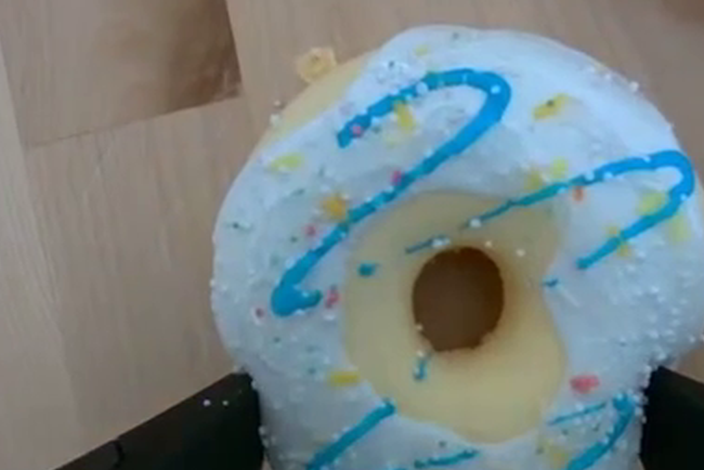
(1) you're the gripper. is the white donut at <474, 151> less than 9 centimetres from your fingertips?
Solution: yes
